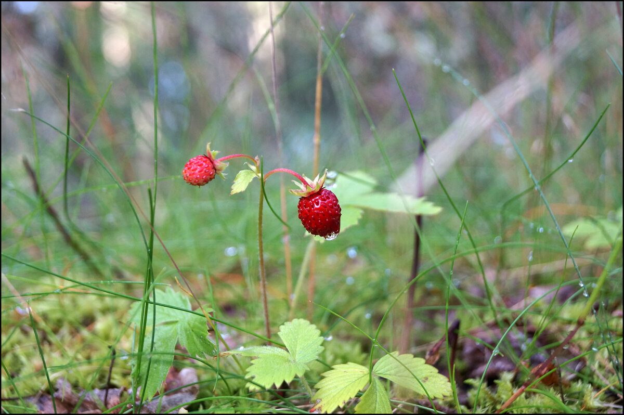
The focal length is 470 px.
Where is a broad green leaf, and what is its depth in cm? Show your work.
Position in the image: (170, 336)
Opposite edges: (147, 398), (184, 296)
Span in the image = sqrt((184 - 147)^2 + (398 - 296)^2) = 109 px
Actual span ≈ 3.1 cm
Distance from the camera = focal length * actual span / span in the image = 470 * 3.1 / 109 = 13.4 cm
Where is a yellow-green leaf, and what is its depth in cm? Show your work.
Position in the image: (416, 372)
Opposite edges: (377, 361), (450, 389)
Span in the image = sqrt((450 - 377)^2 + (389 - 361)^2) = 78 px
Actual span ≈ 2.0 cm
Distance from the camera = focal length * actual span / span in the image = 470 * 2.0 / 78 = 12.1 cm
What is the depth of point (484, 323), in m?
0.20
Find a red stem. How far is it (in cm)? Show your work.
Position in the image: (290, 172)
Opposite edges: (269, 171), (307, 181)
Span in the image = sqrt((307 - 269)^2 + (181 - 171)^2) = 39 px
Actual span ≈ 1.0 cm
Distance from the camera = focal length * actual span / span in the image = 470 * 1.0 / 39 = 12.1 cm
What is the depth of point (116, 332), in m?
0.19
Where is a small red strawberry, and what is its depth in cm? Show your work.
Position in the image: (318, 208)
Opposite edges: (304, 176), (330, 240)
Span in the image = sqrt((330 - 304)^2 + (240 - 176)^2) = 69 px
Actual span ≈ 1.8 cm
Distance from the camera = focal length * actual span / span in the image = 470 * 1.8 / 69 = 12.3 cm
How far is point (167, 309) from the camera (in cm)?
14.3
